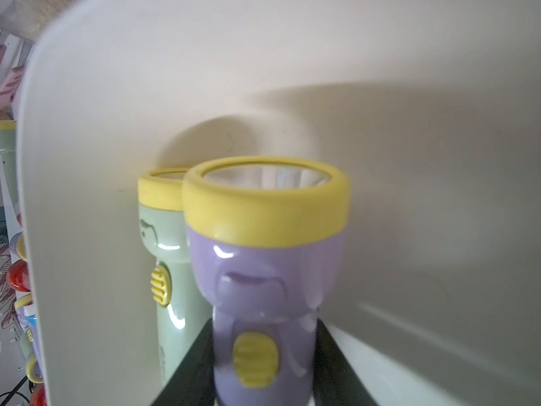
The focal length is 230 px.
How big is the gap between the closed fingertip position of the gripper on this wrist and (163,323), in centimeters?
5.0

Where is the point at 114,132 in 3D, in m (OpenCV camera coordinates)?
(-0.059, -0.025, 0.085)

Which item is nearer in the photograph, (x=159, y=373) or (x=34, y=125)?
(x=34, y=125)

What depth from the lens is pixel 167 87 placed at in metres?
0.068

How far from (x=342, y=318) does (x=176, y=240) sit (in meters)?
0.076

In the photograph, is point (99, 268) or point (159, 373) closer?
point (99, 268)

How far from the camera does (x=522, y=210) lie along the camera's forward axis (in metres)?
0.063

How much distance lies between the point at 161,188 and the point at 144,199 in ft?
0.037

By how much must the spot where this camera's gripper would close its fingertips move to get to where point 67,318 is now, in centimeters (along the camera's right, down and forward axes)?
(-8.6, -0.3, 0.1)

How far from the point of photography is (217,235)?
60 mm

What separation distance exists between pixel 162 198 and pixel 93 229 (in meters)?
0.042

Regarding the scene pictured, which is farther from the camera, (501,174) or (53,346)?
(53,346)

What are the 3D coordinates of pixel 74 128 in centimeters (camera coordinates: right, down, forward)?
(-6.8, -2.4, 7.7)

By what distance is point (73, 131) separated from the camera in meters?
0.078

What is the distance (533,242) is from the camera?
0.211 ft

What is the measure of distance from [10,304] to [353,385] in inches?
35.38

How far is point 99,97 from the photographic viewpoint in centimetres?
6.8

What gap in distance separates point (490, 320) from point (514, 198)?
37mm

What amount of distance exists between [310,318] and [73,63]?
9.0 centimetres

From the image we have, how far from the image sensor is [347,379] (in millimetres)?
66

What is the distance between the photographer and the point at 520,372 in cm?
7.1

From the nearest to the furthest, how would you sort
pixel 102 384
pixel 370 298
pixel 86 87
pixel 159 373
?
pixel 86 87 < pixel 370 298 < pixel 102 384 < pixel 159 373

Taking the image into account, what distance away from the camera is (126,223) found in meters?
0.109

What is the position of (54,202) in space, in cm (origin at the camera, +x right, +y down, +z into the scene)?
(-8.5, 0.0, 8.7)

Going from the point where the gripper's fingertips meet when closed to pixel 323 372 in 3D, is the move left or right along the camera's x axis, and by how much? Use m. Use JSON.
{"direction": "right", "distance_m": 0.019}

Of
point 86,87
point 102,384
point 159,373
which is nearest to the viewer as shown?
point 86,87

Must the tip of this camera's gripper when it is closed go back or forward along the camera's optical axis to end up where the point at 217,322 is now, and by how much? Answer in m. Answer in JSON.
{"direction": "back", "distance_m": 0.026}
